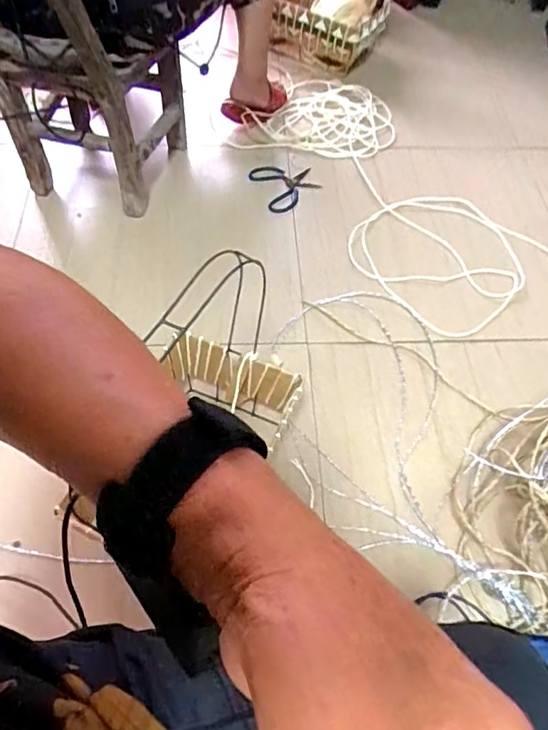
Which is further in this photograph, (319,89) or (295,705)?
(319,89)

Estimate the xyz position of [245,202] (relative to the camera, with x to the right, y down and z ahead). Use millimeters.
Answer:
(-66, -372, 1245)

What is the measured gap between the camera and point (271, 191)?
1.264 metres

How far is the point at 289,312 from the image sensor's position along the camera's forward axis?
107.3 cm

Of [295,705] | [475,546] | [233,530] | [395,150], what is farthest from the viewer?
[395,150]

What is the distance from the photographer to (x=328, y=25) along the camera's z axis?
1.453 m

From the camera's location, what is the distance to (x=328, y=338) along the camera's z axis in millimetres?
1063

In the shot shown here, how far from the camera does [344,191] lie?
1.284 metres

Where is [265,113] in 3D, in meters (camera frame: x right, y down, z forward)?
(-0.020, -0.630, 1.364)

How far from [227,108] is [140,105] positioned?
0.203 m

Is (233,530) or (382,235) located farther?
(382,235)

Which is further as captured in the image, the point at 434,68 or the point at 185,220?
the point at 434,68

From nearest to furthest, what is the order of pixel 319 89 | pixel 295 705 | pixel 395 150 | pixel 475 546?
pixel 295 705
pixel 475 546
pixel 395 150
pixel 319 89

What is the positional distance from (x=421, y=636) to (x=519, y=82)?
5.119ft

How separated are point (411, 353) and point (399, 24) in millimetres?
1358

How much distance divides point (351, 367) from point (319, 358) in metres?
0.064

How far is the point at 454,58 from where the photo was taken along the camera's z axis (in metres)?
1.415

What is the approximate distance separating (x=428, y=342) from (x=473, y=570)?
44.4cm

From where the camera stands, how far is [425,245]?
1.192m

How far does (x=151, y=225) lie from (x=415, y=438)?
0.709m

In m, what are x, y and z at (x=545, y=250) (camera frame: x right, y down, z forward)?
(0.622, -0.263, 1.248)

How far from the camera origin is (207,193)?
4.126ft

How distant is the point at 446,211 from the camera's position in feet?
4.107
